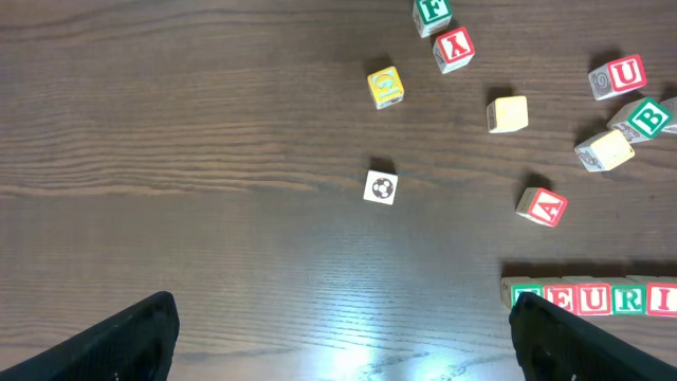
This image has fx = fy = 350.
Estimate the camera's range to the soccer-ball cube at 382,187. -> 35.1 cm
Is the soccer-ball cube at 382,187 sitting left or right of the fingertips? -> Right
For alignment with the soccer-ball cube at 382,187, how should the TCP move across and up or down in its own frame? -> Right: 4.2 cm / down: 7.9 cm
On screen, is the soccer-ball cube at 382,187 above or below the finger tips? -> Above
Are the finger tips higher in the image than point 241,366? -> Yes
